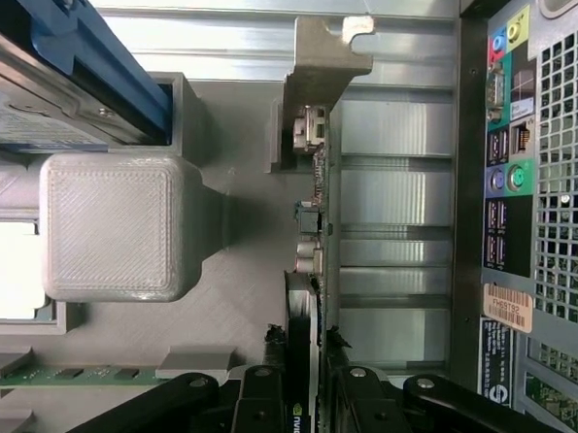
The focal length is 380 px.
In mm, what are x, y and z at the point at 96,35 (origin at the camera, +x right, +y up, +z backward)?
(-52, 49, -104)

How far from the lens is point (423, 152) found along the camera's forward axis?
0.221 meters

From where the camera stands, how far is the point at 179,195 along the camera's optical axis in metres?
0.072

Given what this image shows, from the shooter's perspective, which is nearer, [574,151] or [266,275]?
[574,151]

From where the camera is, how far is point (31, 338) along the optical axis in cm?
20.4

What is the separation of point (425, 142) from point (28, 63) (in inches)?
7.60

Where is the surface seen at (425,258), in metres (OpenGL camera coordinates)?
(0.079, -0.025, -0.221)

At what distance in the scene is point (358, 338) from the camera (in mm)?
220

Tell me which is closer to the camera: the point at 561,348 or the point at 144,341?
the point at 561,348

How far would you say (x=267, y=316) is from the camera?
0.700ft

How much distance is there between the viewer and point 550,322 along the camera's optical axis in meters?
0.156

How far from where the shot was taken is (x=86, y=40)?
0.099 meters

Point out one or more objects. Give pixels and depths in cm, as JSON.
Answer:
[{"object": "computer case", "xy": [466, 213], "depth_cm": 20.6}, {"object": "orange sticker", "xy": [507, 306], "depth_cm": 18.3}, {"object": "gpu", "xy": [302, 319], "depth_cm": 13.3}]

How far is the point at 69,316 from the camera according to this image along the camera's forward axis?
0.197 m

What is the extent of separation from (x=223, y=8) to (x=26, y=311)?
19.4 cm

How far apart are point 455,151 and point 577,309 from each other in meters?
0.097

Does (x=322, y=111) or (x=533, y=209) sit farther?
(x=533, y=209)
